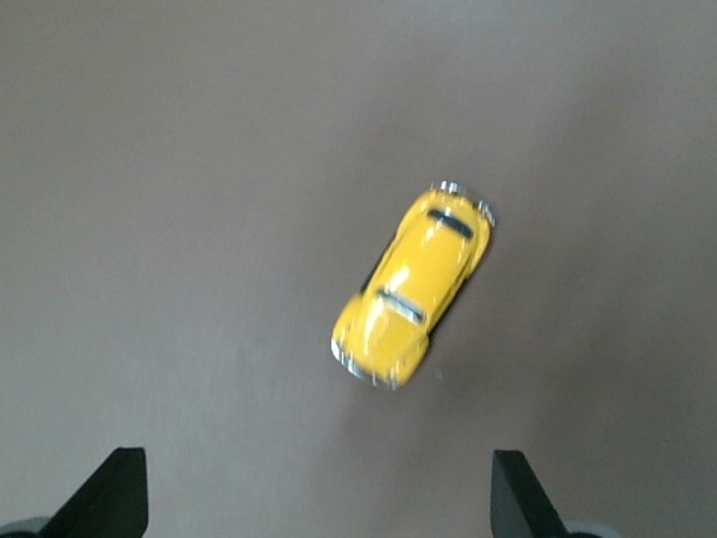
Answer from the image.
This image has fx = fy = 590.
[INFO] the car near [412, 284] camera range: 29 centimeters
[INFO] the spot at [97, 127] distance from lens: 34 centimeters
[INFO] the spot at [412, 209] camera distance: 31 centimeters
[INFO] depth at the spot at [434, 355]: 32 centimeters
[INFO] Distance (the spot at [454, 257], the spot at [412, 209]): 4 centimeters
